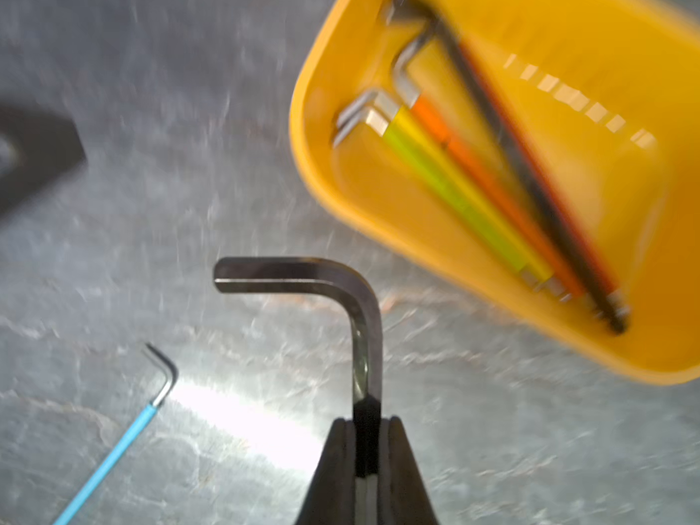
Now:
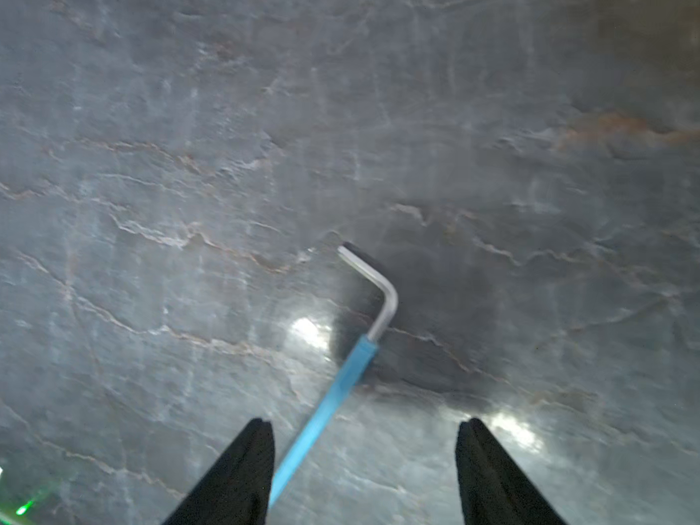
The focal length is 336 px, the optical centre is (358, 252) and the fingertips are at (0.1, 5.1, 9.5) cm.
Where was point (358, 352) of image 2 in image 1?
[145, 412]
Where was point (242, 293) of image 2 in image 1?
[75, 370]
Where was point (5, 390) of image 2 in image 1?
out of view
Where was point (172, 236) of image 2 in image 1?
[32, 329]
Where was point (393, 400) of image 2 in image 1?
[165, 442]
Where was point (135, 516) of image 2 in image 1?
out of view
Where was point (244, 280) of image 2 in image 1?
[78, 362]
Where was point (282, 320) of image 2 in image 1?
[100, 389]
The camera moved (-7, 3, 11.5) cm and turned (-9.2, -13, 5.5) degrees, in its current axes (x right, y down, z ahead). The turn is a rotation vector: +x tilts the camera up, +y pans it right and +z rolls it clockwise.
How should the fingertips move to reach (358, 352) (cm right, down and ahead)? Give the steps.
In image 1: (145, 412)
Lens distortion: small
Corrected for the turn = (145, 412) rotated by (9.2, 13, -5.5) degrees = (260, 351)
Parallax in x = 260 − 358 = -98 px
Pixels from centre = 260 − 358 = -98 px
Depth = (focal length × move right − pixels from centre × move ahead) / parallax = (336 × (-7) − (-98) × 11.5) / (-98) = (-2352 − (-1127)) / (-98) = -1225 / (-98) = 12.5 cm
Right of the camera ≈ 0.0 cm
Down from the camera ≈ 3.5 cm
From the fingertips = (right, down, depth) − fingertips = (0.0, 3.5, 12.5) − (0.1, 5.1, 9.5) = (-0.1, -1.6, 3.0) cm
Between the fingers? no
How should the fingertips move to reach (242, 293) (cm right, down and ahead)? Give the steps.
In image 1: (75, 370)
Lens distortion: small, but non-square pixels can throw off triangulation
Estimated depth ≈ 12.9 cm
Right of the camera = (x − centre x) × depth / focal length = (242 − 358) × 12.9 / 336 = -4.5 cm
Down from the camera = (y − centre y) × depth / focal length = (293 − 252) × 12.9 / 336 = 1.6 cm
From the fingertips = (right, down, depth) − fingertips = (-4.5, 1.6, 12.9) − (0.1, 5.1, 9.5) = (-4.6, -3.5, 3.4) cm
Between the fingers? no
